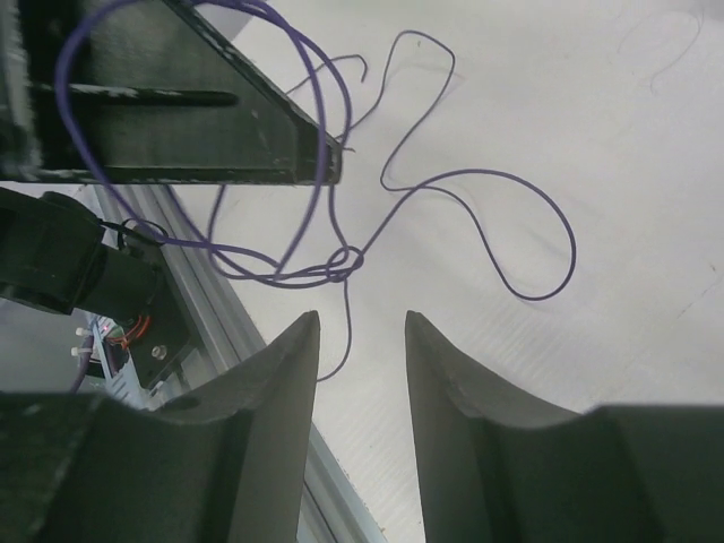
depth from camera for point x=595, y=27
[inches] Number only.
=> 12.5
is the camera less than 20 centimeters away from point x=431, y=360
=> yes
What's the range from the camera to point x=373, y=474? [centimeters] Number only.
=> 26.5
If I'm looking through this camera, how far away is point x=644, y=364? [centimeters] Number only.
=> 22.3
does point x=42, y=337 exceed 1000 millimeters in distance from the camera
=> no
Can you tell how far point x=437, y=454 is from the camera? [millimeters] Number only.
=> 88
